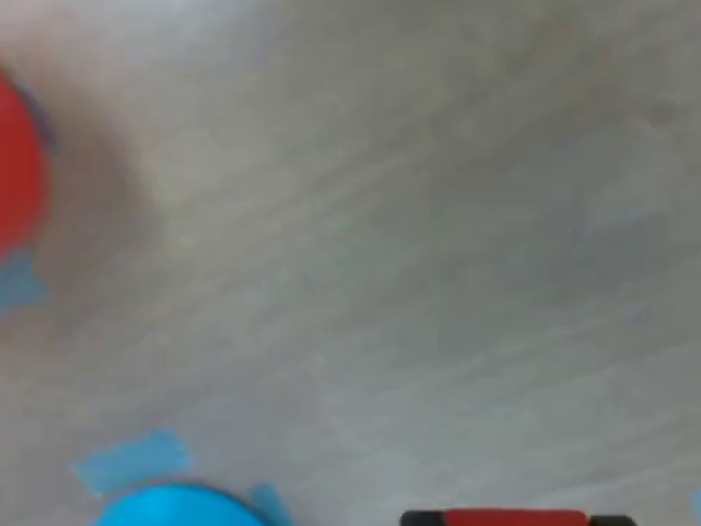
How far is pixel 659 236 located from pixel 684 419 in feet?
0.23

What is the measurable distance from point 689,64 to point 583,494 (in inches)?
6.13

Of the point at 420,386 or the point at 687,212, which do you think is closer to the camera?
the point at 687,212

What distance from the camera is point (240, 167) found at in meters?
0.30

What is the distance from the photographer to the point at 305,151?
11.52 inches

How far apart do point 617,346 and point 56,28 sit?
212 mm

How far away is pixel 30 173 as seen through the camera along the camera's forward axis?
284mm

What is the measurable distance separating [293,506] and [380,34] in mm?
180

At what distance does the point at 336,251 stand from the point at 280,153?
38 millimetres

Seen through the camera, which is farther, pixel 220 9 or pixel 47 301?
pixel 47 301

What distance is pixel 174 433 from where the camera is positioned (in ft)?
1.11

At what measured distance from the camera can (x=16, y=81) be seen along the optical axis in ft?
0.96

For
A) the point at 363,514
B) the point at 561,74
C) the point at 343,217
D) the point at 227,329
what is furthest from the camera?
the point at 363,514

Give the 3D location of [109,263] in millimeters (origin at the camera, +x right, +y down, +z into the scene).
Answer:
(-84, 0, 315)

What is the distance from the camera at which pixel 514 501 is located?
33.5cm

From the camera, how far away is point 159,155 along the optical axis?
0.30 m

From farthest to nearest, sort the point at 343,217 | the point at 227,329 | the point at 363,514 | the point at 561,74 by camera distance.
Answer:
1. the point at 363,514
2. the point at 227,329
3. the point at 343,217
4. the point at 561,74

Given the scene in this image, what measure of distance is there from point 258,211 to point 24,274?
0.293 feet

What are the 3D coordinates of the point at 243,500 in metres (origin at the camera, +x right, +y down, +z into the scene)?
(-0.041, 0.091, 0.347)

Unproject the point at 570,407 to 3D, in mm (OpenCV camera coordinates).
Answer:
(77, 51, 318)

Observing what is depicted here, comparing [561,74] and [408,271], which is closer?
[561,74]

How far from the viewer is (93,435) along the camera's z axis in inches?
13.50

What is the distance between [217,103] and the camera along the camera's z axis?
0.29 m
